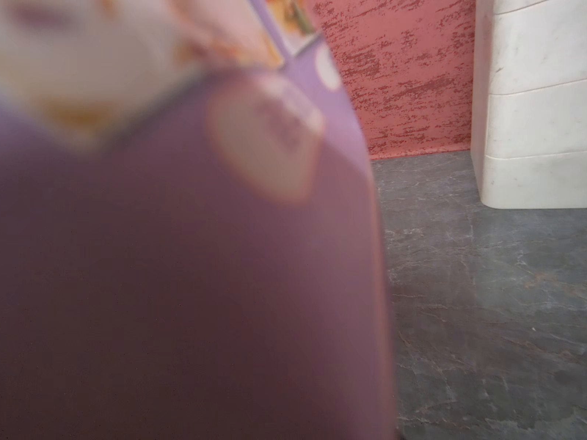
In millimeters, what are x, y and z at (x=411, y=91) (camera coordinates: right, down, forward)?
(242, -248, 515)

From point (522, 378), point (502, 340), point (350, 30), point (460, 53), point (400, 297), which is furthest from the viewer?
point (350, 30)

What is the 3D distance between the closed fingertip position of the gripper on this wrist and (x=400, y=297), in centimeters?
26.4

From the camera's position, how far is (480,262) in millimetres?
319

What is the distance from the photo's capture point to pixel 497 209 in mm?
371

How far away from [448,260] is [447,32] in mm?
378

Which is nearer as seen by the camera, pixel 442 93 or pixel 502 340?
pixel 502 340

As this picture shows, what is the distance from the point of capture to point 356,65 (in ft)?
1.730

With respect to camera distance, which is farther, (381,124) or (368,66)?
(381,124)

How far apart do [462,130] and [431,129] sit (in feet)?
0.188

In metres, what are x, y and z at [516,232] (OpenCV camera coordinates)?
(0.289, 0.015, 0.333)

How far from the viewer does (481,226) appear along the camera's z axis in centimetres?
35.9

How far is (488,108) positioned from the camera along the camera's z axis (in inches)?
12.35

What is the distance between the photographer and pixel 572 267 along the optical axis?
279mm

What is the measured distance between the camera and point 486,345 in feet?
0.823

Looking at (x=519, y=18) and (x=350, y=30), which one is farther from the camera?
(x=350, y=30)

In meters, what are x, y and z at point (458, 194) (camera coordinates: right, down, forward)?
(0.273, -0.040, 0.421)

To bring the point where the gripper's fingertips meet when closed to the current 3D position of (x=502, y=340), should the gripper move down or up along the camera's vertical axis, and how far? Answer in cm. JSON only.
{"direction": "down", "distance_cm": 6.0}

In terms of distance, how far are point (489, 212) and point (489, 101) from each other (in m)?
0.146

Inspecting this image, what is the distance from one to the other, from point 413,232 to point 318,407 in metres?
0.372

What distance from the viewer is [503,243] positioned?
0.328m

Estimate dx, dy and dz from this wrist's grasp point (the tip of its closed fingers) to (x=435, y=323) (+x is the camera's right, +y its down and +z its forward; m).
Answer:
(0.159, 0.057, 0.185)

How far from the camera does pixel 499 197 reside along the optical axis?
1.182ft

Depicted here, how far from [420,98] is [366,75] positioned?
4.76 inches

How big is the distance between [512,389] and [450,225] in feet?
0.676

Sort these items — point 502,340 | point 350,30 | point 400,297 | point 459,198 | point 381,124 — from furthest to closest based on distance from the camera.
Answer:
point 381,124, point 350,30, point 459,198, point 400,297, point 502,340
